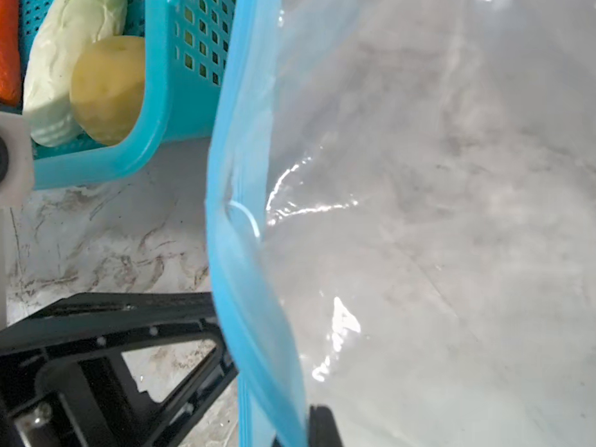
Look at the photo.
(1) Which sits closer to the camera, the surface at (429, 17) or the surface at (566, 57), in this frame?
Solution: the surface at (566, 57)
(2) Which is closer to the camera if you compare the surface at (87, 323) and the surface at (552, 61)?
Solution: the surface at (87, 323)
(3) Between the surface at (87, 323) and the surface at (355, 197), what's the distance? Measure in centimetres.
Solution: around 14.5 cm
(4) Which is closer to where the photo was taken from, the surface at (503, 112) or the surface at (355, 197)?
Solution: the surface at (503, 112)
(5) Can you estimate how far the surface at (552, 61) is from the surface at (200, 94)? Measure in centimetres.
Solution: around 16.3 cm
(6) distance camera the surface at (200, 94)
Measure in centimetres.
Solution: around 20.6 cm
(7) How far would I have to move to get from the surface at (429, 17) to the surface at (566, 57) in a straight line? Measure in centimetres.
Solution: around 6.6 cm
